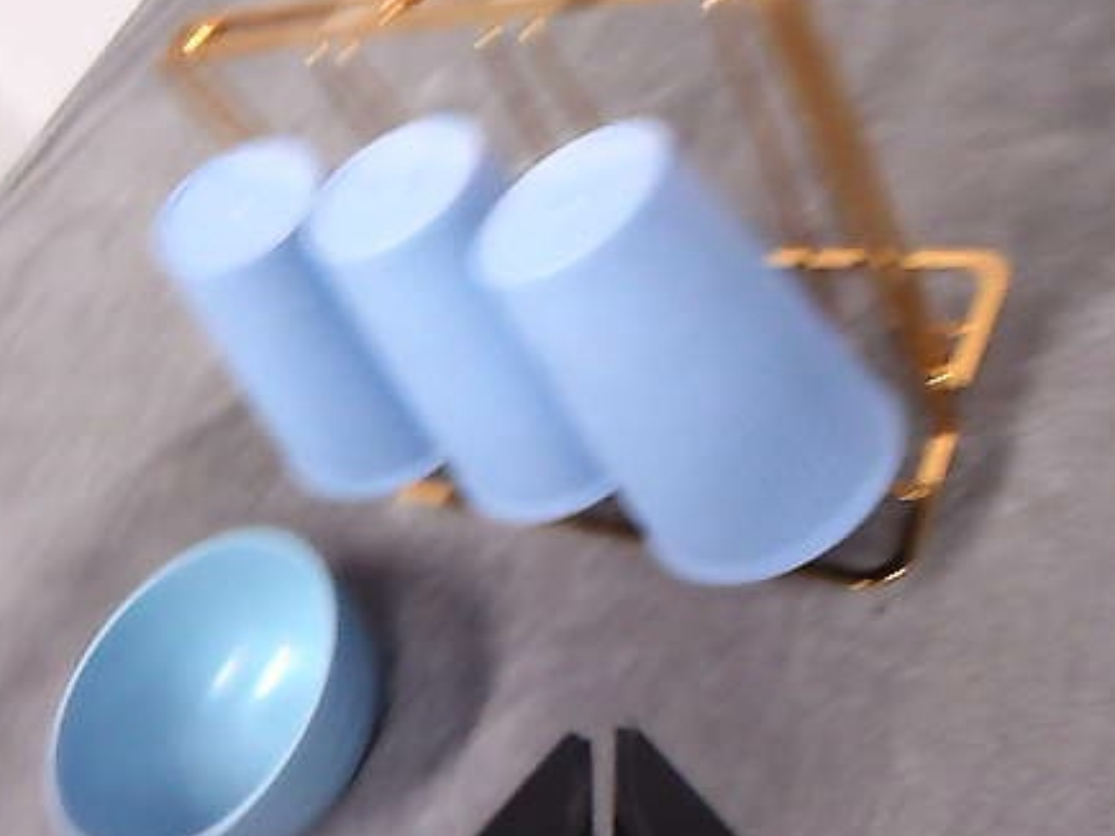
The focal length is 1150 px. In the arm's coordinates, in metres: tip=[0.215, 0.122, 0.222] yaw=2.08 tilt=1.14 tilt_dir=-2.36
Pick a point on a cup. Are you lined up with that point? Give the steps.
Cup: pixel (749, 439)
Going straight down, the gripper lands: below the image
Gap right in the image: about -0.017 m
Gap up in the image: about 0.139 m
Image right, in the arm's axes = (cos(yaw), sin(yaw)) = (cos(2.08), sin(2.08)) = (-0.487, 0.873)
Image up, in the arm's axes = (-sin(yaw), cos(yaw)) = (-0.873, -0.487)
Move = gap right * image right + gap up * image up = -0.017 * (-0.487, 0.873) + 0.139 * (-0.873, -0.487) = (-0.113, -0.083) m
Goal = tip + move = (0.215, 0.122) + (-0.113, -0.083) = (0.102, 0.039) m
Length of the move = sqrt((-0.113)^2 + (-0.083)^2) = 0.140 m
Lined up (within 0.02 m)? 0.140 >= 0.02, so no
